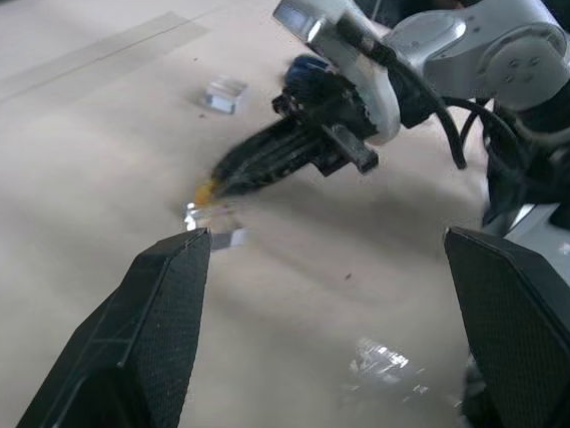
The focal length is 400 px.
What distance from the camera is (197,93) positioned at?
35.5 cm

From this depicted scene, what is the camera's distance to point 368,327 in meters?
0.239

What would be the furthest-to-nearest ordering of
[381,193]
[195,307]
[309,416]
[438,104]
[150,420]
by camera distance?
[381,193], [438,104], [309,416], [195,307], [150,420]

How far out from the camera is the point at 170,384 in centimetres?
7.0

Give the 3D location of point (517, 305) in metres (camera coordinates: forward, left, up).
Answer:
(0.067, -0.040, -0.016)

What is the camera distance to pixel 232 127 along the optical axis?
13.12 inches

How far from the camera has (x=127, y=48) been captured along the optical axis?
0.376m

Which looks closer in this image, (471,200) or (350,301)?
(350,301)

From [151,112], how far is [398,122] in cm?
19.7

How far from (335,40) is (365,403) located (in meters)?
0.189

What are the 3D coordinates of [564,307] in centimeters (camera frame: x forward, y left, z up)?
(6.1, -4.4, -1.5)

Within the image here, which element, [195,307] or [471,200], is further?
[471,200]

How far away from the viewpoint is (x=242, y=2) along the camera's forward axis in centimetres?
52.6

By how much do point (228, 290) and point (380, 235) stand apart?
12.4 centimetres

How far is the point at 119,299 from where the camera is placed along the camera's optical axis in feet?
0.222

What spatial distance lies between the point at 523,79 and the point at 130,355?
0.895 ft

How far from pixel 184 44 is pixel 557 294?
0.419 metres

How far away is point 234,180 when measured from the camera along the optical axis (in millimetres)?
255

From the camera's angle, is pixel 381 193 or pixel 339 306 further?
pixel 381 193

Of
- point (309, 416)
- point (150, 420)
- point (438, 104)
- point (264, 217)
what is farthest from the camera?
point (264, 217)

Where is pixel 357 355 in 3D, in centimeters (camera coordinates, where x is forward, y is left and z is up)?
(22.4, -4.1, -8.1)

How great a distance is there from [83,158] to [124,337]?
0.244m

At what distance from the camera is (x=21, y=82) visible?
30.6 cm
